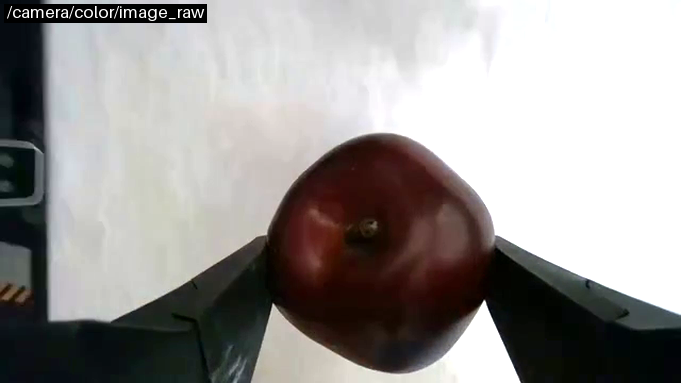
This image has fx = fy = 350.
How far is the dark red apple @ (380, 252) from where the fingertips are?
approximately 3.0 cm
